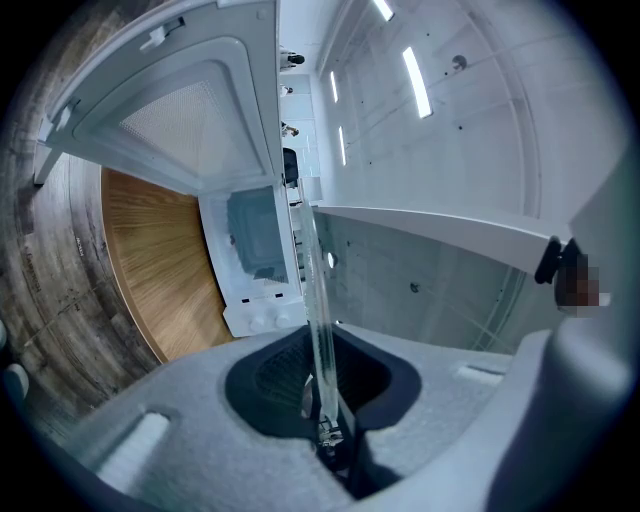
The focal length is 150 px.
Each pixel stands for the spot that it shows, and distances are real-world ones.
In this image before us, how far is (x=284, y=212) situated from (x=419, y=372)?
38.9 centimetres

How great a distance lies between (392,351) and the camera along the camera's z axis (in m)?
0.07

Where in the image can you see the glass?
(318,329)

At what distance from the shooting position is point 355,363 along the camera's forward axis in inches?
2.93

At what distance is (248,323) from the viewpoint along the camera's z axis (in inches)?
15.72

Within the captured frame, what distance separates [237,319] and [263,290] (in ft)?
0.40

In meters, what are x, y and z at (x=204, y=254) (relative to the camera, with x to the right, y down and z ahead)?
(-0.324, 0.003, 0.364)

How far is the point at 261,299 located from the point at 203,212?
29.2cm

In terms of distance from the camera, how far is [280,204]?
370 millimetres

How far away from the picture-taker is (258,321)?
40.2 cm

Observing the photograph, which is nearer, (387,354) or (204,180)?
(387,354)

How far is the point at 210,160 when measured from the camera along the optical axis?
0.696ft

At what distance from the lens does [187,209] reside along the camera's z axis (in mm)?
288

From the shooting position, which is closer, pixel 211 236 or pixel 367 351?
pixel 367 351

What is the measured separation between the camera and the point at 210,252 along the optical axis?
1.184ft

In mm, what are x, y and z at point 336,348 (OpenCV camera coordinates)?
(11, 63, 90)

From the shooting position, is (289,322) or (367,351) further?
(289,322)

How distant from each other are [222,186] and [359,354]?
1.412ft
